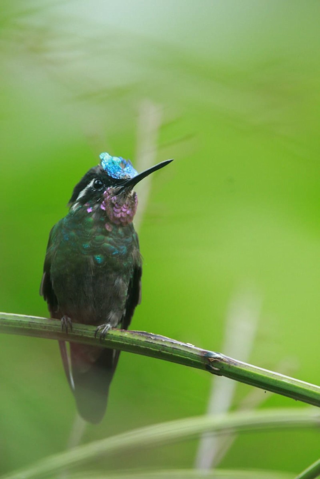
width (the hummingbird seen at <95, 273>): 3.2 cm
